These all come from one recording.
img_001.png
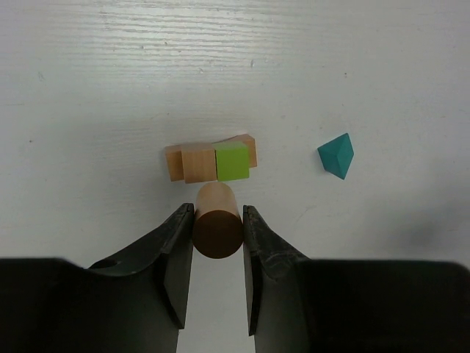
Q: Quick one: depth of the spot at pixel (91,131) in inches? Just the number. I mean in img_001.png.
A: 9.4
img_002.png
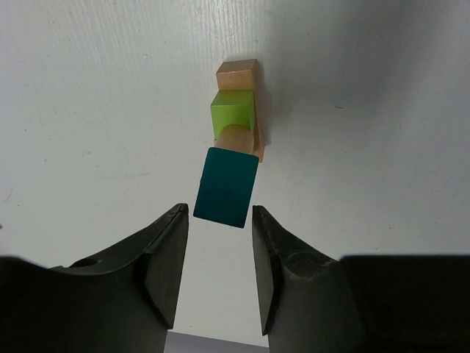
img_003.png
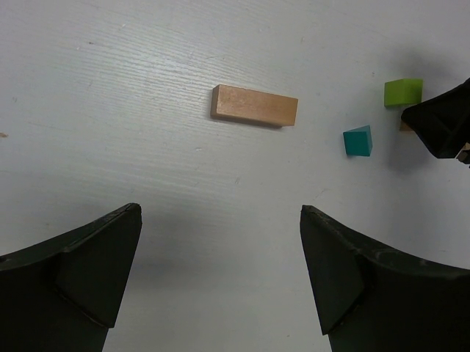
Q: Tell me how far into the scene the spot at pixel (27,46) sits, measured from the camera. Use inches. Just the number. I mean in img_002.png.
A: 9.1
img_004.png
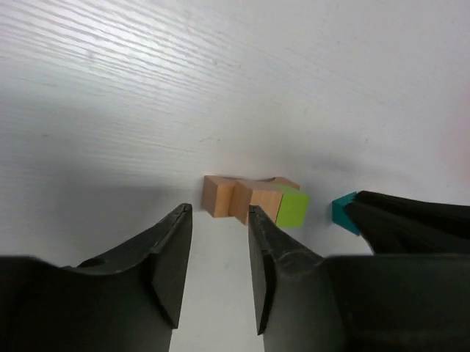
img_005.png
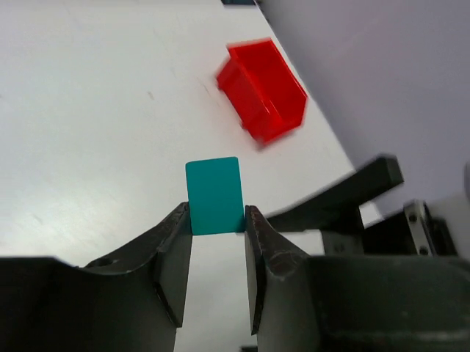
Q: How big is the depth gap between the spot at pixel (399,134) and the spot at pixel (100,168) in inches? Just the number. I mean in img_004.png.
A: 4.9
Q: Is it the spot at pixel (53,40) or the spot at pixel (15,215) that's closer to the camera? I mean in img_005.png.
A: spot at pixel (15,215)
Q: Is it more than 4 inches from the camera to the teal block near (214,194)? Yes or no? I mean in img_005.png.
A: Yes
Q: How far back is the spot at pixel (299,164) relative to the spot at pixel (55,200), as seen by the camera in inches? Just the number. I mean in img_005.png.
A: 9.1
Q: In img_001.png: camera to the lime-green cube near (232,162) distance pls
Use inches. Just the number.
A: 8.6
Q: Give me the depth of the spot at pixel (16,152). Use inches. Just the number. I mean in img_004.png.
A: 6.3
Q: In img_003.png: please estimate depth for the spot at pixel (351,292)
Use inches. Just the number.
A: 3.3
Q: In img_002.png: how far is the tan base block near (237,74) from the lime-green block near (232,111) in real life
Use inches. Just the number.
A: 1.1
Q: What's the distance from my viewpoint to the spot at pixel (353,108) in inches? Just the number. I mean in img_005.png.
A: 27.2
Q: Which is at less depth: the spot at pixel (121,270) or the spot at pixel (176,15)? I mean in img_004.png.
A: spot at pixel (121,270)
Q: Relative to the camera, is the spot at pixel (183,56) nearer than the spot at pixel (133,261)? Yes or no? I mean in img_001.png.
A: No
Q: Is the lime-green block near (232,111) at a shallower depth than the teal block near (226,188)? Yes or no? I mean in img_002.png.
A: No
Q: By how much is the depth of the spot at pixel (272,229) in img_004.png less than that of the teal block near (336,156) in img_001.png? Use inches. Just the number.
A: 5.9
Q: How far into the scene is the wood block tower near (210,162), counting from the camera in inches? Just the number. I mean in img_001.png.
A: 8.5
